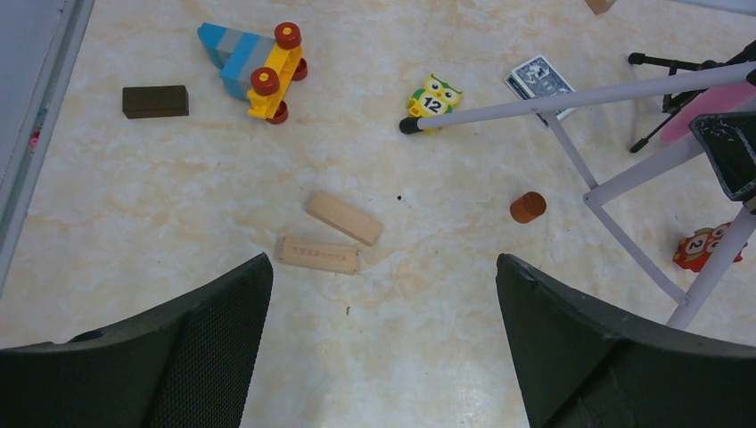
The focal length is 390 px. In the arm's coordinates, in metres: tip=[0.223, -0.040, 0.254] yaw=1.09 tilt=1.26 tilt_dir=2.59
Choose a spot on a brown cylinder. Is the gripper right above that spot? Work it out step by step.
Brown cylinder: at (529, 207)
Going straight down, the gripper lands at: (336, 326)
Offset right in the image ≈ 0.204 m
Offset up in the image ≈ 0.126 m
Image right, in the arm's axes = (cos(yaw), sin(yaw)) = (cos(1.09), sin(1.09)) = (0.462, 0.887)
Image up, in the arm's axes = (-sin(yaw), cos(yaw)) = (-0.887, 0.462)
Move = offset right × image right + offset up × image up = 0.204 × (0.462, 0.887) + 0.126 × (-0.887, 0.462) = (-0.018, 0.239) m
Target = tip + move = (0.223, -0.040) + (-0.018, 0.239) = (0.205, 0.199) m
Distance to move = √((-0.018)² + 0.239²) = 0.240 m
Lined up (within 0.02 m)? 0.240 ≥ 0.02, so no
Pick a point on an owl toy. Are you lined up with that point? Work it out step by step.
Owl toy: at (434, 100)
Going straight down, the gripper lands at: (336, 326)
Offset right in the image ≈ 0.103 m
Offset up in the image ≈ 0.260 m
Image right, in the arm's axes = (cos(yaw), sin(yaw)) = (cos(1.09), sin(1.09)) = (0.462, 0.887)
Image up, in the arm's axes = (-sin(yaw), cos(yaw)) = (-0.887, 0.462)
Move = offset right × image right + offset up × image up = 0.103 × (0.462, 0.887) + 0.260 × (-0.887, 0.462) = (-0.183, 0.211) m
Target = tip + move = (0.223, -0.040) + (-0.183, 0.211) = (0.040, 0.171) m
Distance to move = √((-0.183)² + 0.211²) = 0.279 m
Lined up (within 0.02 m)? 0.279 ≥ 0.02, so no
